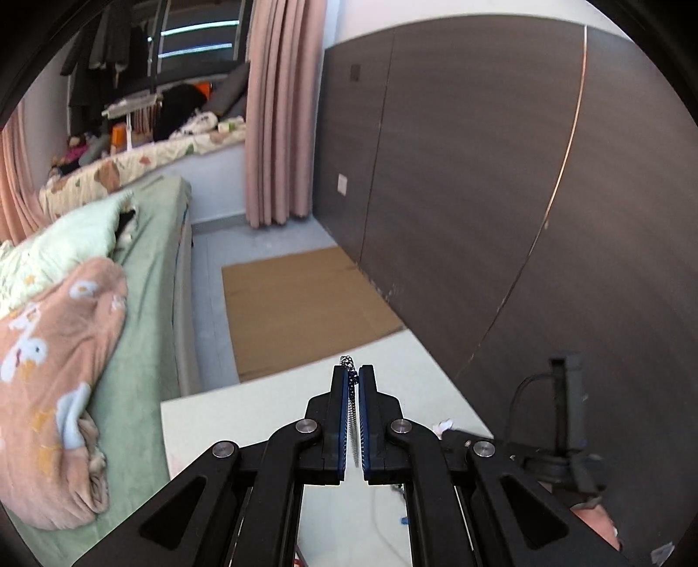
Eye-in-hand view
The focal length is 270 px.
The spot at pixel <400, 165> vs the spot at pixel <357, 330>: is the first one nearer the camera? (Y/N)
Answer:
Y
What's the range from the camera to the spot at pixel <172, 431>? A rough figure will do.
Answer:
~28 cm
ok so the spot at pixel <321, 520> and the spot at pixel <404, 159>, which one is further away from the camera in this shot
Answer:
the spot at pixel <404, 159>
Quick one: depth of the spot at pixel <308, 83>? A rough figure will do.
Answer:
~109 cm
